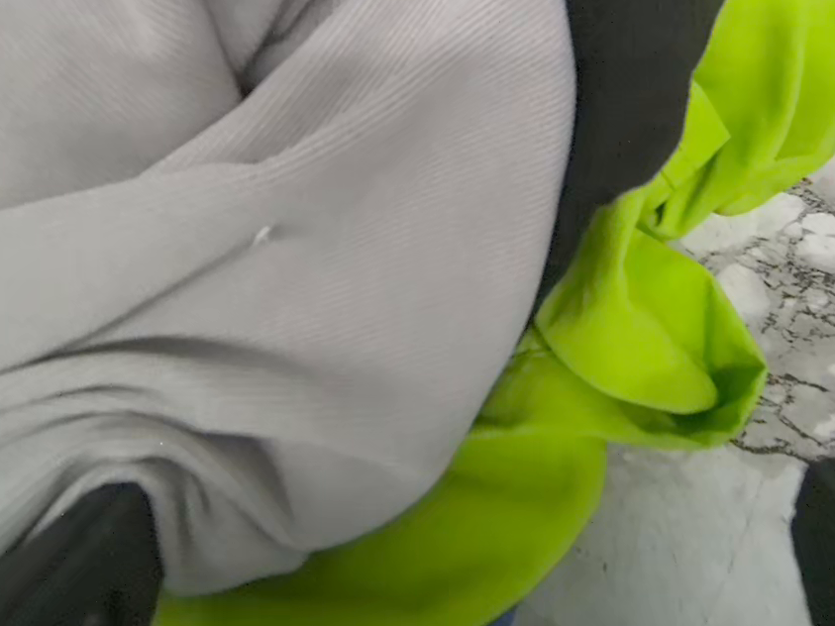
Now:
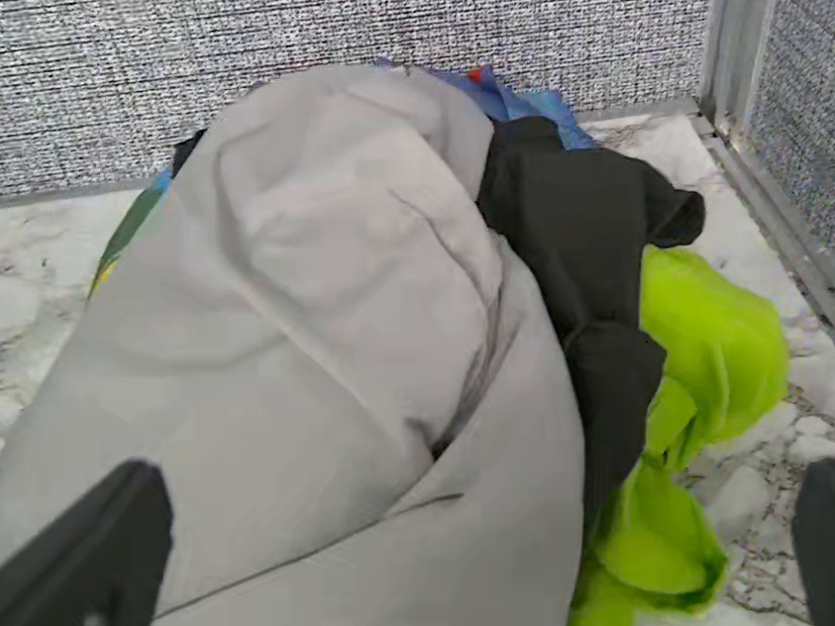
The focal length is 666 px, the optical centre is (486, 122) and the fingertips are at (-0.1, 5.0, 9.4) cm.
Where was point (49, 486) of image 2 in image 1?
out of view
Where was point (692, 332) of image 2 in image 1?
out of view
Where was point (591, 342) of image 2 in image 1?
out of view
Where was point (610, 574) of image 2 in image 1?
[573, 375]
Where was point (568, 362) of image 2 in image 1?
out of view
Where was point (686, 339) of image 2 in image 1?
out of view
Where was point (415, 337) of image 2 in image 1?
out of view
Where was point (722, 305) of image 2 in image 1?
out of view
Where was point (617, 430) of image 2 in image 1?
[637, 90]
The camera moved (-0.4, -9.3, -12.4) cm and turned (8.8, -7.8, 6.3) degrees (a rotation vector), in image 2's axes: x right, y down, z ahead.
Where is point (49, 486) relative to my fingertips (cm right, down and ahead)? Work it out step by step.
Match in image 1: out of view, so can't triangulate
Depth by eye ≈ 24.1 cm
Right of the camera ≈ -15.8 cm
Down from the camera ≈ 12.4 cm
From the fingertips = (right, down, depth) − fingertips = (-15.8, 12.4, 24.1) − (-0.1, 5.0, 9.4) = (-15.7, 7.4, 14.7) cm
Between the fingers? no
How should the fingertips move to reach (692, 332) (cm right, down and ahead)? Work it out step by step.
Match in image 1: out of view, so can't triangulate
Depth by eye ≈ 26.8 cm
Right of the camera ≈ 8.3 cm
Down from the camera ≈ 7.9 cm
From the fingertips = (right, down, depth) − fingertips = (8.3, 7.9, 26.8) − (-0.1, 5.0, 9.4) = (8.4, 2.9, 17.4) cm
Between the fingers? no
